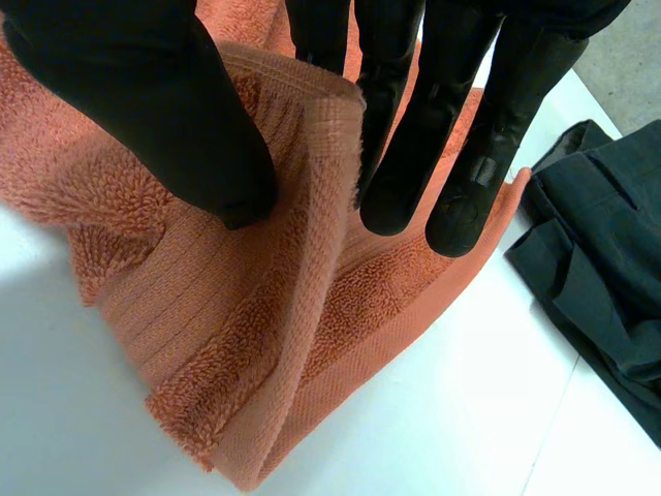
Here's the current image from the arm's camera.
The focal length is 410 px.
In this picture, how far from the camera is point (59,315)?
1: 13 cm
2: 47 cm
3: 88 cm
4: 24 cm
1
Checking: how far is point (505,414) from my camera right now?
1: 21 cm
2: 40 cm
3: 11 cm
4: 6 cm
1
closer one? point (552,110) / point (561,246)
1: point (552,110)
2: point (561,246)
2
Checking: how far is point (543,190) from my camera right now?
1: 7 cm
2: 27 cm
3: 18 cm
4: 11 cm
2
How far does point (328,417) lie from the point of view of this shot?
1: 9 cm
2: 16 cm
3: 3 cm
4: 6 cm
2
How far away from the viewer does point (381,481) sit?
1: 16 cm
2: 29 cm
1
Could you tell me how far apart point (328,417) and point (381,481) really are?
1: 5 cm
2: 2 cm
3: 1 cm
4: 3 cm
4
